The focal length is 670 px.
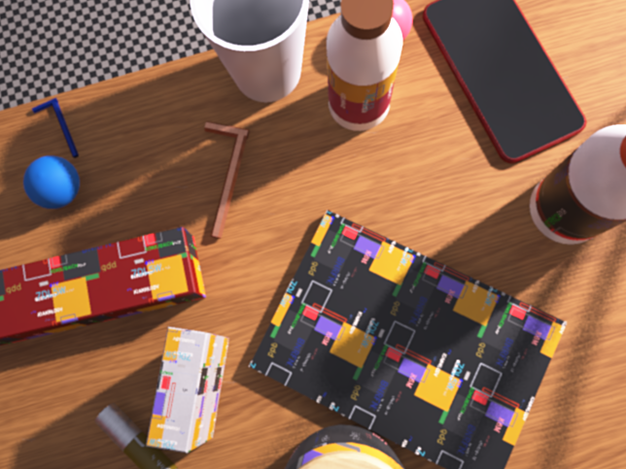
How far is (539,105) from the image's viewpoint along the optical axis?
0.50m

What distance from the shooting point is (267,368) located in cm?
47.2

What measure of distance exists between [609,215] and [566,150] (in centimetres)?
11.6

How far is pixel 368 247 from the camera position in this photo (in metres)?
0.48

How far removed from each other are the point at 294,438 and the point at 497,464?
0.453ft

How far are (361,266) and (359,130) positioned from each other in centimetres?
10.7

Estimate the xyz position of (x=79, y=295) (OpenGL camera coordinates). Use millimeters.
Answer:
(-162, -42, -458)

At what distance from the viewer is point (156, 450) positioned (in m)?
0.46

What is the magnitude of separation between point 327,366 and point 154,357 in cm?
12.7

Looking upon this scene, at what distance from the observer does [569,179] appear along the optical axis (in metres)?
0.41

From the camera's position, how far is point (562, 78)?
516 mm

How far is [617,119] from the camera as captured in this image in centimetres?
50.8

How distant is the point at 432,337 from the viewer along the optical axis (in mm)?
472

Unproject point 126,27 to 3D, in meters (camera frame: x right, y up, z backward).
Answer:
(-0.403, 0.448, -1.428)

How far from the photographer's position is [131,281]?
1.505 ft

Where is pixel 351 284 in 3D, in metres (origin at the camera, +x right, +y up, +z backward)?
(0.027, -0.035, -0.481)
